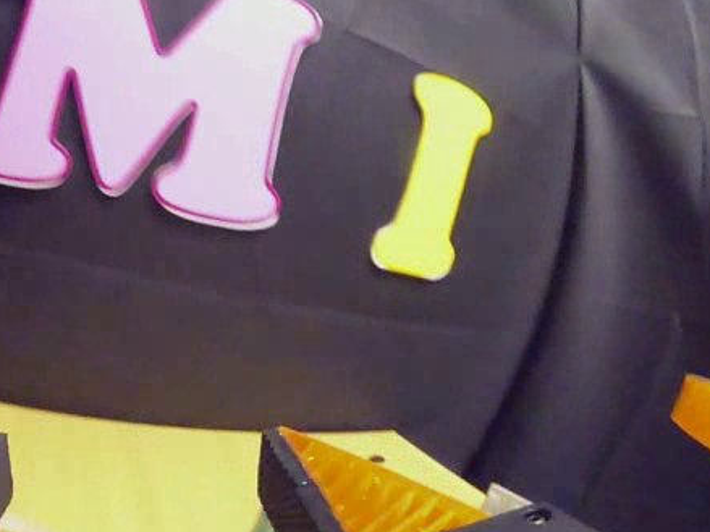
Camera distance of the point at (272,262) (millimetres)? About 580 mm from the camera.
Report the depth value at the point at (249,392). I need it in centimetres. About 62.8 cm.
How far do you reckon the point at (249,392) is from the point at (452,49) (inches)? Around 22.3 in.
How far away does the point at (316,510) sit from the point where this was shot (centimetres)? Roughly 10.2 cm from the viewpoint.
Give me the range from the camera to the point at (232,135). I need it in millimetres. The point at (232,135) sits about 508 mm away.
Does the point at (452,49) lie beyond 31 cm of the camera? yes
